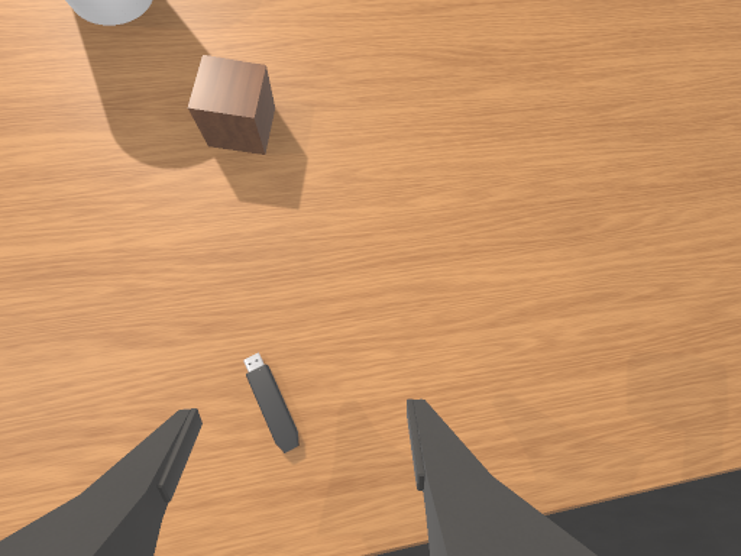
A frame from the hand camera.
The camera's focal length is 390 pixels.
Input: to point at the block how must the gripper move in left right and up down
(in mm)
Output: 44mm left; 75mm up
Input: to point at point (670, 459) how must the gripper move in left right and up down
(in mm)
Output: 180mm right; 86mm down
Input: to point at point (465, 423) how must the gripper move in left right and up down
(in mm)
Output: 71mm right; 65mm down
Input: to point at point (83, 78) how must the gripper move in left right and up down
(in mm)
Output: 143mm left; 85mm up
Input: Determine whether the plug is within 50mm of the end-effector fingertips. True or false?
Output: false
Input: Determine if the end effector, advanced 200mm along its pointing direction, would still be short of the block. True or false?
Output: false
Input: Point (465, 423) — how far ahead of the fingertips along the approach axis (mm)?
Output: 45mm
